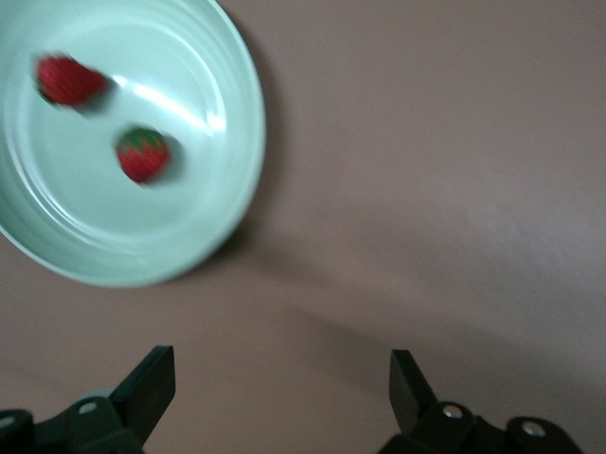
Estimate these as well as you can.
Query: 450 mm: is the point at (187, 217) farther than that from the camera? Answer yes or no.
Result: no
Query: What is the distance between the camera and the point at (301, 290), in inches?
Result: 9.9 in
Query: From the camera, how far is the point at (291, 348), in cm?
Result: 25.9 cm
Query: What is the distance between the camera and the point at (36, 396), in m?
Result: 0.284 m
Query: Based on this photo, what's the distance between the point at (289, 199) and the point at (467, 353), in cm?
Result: 16.0 cm
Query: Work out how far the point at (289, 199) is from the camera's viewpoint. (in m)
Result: 0.242 m
